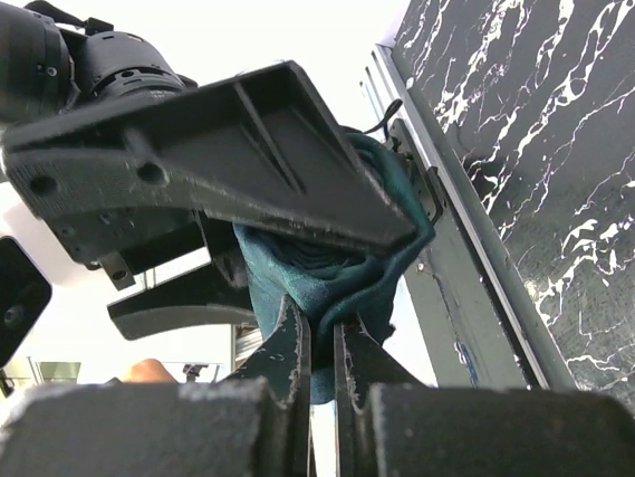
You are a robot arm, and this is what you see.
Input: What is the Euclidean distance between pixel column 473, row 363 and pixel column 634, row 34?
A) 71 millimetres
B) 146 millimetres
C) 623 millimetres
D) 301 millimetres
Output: D
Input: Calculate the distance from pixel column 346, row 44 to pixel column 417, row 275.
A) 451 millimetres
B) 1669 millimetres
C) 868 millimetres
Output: A
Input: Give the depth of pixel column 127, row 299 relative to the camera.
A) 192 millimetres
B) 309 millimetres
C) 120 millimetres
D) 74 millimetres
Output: A
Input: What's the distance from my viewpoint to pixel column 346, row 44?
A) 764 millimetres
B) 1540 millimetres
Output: A
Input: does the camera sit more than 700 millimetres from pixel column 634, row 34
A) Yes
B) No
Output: B
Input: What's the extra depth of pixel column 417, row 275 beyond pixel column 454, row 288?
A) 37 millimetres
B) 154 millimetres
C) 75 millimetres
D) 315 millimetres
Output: C
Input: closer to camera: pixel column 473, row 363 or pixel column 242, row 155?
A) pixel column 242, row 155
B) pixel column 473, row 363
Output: A
